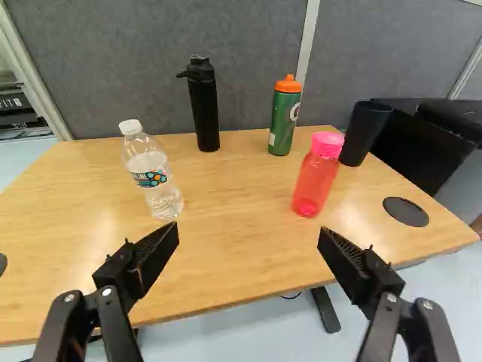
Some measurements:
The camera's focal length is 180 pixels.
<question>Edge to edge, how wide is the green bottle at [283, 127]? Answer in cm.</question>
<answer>7.3 cm</answer>
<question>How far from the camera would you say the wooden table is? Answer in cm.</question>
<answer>49.0 cm</answer>
